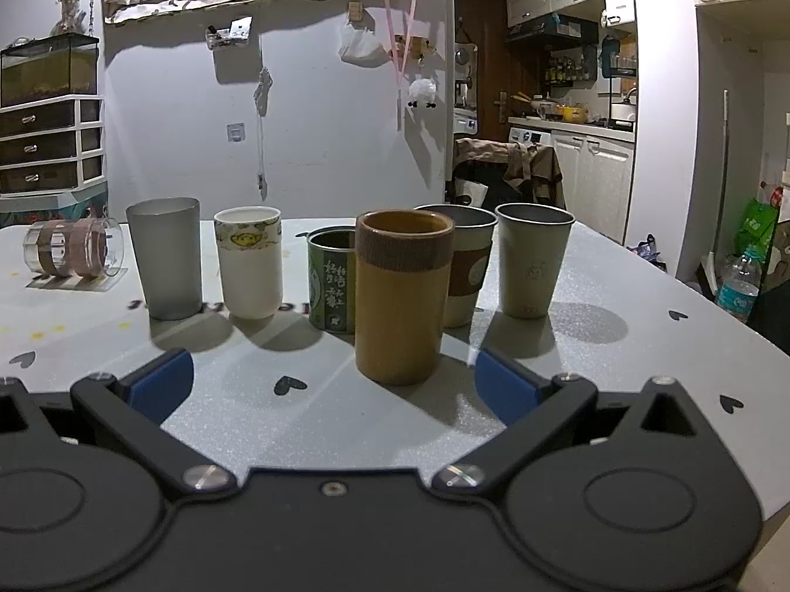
The longest visible dimension of the tan cup @ column 402, row 247 is 5.2 inches.
In reality, the tan cup @ column 402, row 247 is 2.5 inches wide.
When the tan cup @ column 402, row 247 and the frosted grey cup @ column 163, row 226 are compared by distance to the camera, the closer is the tan cup.
